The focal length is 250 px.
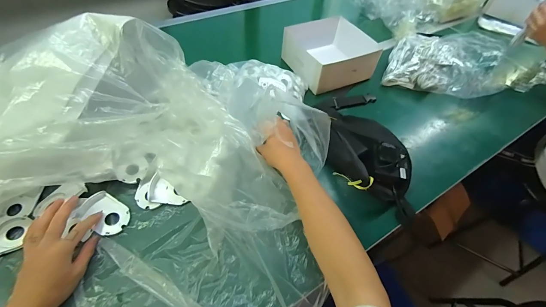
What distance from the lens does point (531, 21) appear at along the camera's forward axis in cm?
75.9

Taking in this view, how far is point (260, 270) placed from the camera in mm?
406

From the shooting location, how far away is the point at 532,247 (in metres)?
1.200

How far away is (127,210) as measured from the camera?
1.496ft

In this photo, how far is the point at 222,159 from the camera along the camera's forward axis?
0.500 meters

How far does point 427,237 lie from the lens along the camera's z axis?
1.324 m

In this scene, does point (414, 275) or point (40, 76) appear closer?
point (40, 76)

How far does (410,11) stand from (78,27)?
1.022 m

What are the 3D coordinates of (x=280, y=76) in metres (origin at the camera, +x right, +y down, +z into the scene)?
(0.020, -0.203, 0.665)

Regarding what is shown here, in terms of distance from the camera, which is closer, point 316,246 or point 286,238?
point 316,246

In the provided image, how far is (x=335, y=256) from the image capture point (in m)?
0.347

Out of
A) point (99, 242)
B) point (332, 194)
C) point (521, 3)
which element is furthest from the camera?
point (521, 3)

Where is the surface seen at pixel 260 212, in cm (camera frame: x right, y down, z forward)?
(-2.1, 10.1, 43.6)

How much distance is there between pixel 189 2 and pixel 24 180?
159.4 centimetres

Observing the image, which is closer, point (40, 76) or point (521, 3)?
point (40, 76)

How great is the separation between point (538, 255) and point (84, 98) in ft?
5.981

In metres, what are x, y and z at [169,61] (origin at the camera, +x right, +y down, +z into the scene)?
(-0.197, -0.174, 0.482)

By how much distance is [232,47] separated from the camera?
1.024 meters

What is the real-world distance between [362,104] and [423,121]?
0.170 meters

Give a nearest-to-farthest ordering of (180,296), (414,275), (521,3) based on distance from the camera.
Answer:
(180,296)
(521,3)
(414,275)

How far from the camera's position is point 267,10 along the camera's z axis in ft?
3.404

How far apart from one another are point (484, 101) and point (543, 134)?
42.7 cm

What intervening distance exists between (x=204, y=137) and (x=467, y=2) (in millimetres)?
1175
